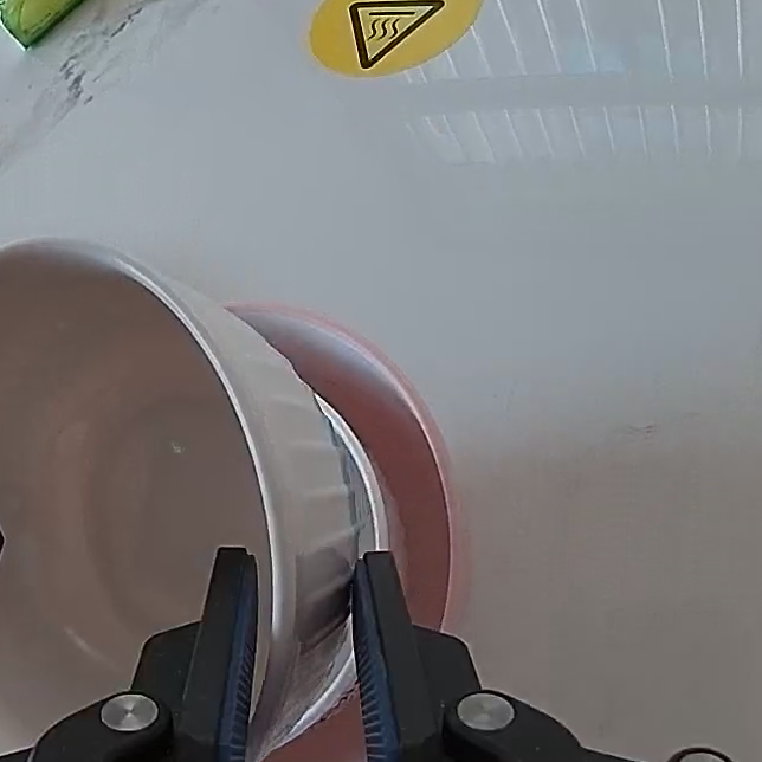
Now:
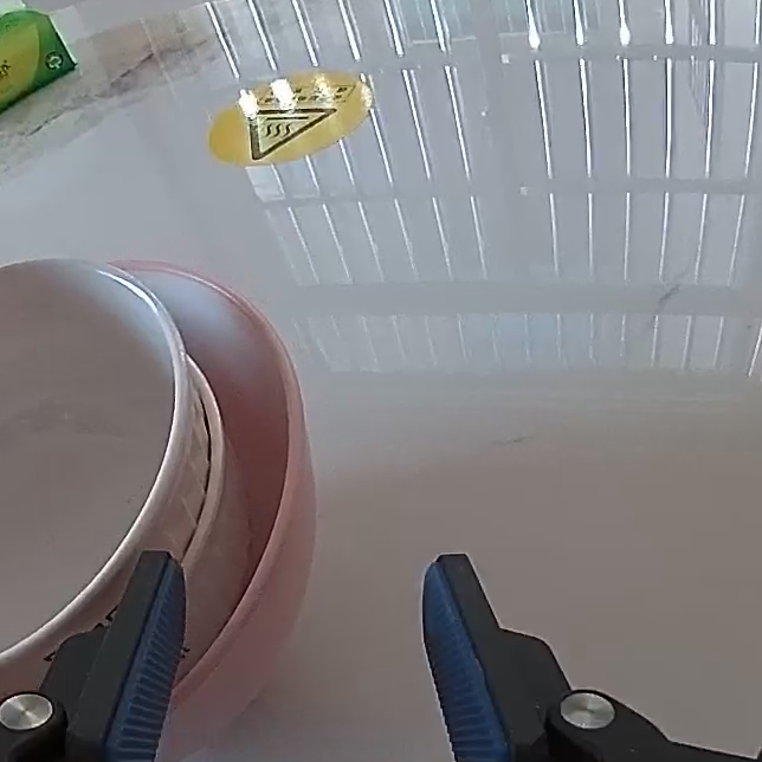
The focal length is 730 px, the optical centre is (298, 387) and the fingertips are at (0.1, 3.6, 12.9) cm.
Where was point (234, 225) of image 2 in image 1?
[354, 143]
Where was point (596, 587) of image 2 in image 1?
[703, 595]
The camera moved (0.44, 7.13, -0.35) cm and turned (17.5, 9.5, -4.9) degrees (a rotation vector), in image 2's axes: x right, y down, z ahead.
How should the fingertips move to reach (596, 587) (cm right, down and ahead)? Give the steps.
In image 1: (703, 595)
Lens distortion: large, but it has little effect on this depth
Without the rotation = (703, 595) rotated by (-17.5, -9.5, 4.9) degrees = (574, 873)
Shift in y = 873 - 587 = 286 px
Pixels from centre = 873 - 387 = 486 px
Depth = (focal length * move down - pixels from centre * move ahead) / shift = (730 * 7.13 - 486 * (-0.35)) / 286 = (5204.9 - (-170.1)) / 286 = 5375 / 286 = 18.8 cm
Right of the camera ≈ 8.4 cm
Down from the camera ≈ 5.6 cm
Offset = (right, down, depth) - fingertips = (8.4, 5.6, 18.8) - (0.1, 3.6, 12.9) = (8.3, 2.0, 5.9) cm
Is that point where the fingertips would close? no
